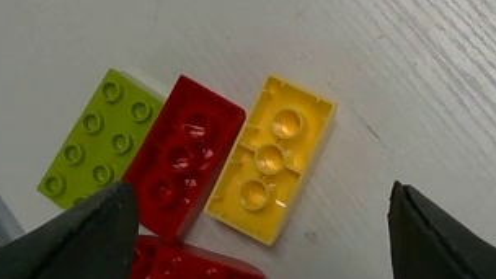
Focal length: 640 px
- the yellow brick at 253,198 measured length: 0.063 m
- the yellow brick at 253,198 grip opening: 0.032 m
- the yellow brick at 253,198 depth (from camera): 0.264 m
